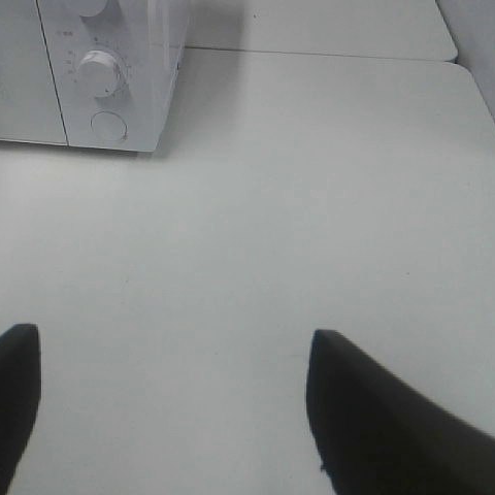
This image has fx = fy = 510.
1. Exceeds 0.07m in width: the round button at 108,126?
No
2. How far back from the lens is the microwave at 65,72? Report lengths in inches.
Roughly 17.8in
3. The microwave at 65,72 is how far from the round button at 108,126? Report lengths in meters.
Roughly 0.063m
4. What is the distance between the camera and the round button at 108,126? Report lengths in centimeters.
Roughly 48.8cm
